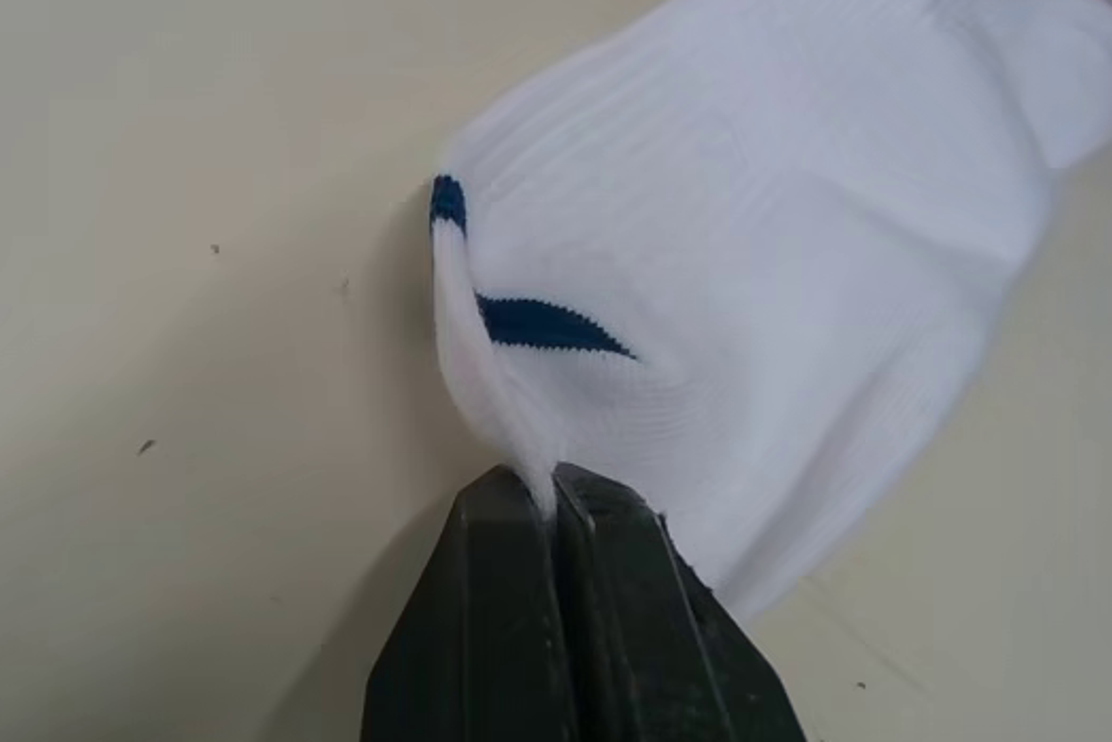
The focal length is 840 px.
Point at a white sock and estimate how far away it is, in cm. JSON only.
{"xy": [734, 241], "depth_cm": 11.8}
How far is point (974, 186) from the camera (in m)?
0.143
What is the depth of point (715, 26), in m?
0.129
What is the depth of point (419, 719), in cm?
6.0
